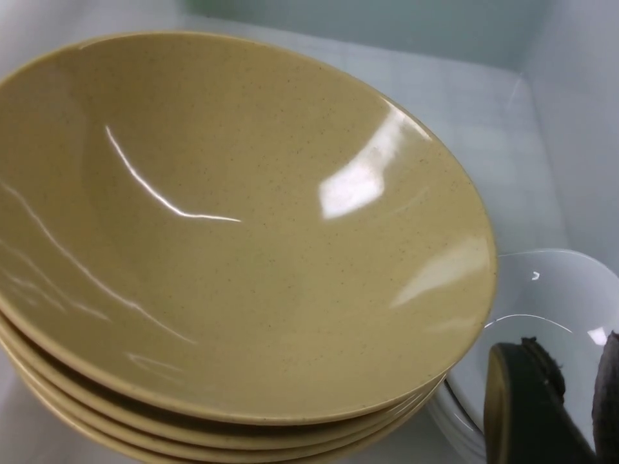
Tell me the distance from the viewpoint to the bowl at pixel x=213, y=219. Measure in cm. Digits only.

33.6

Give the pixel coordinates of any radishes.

Radishes not found.

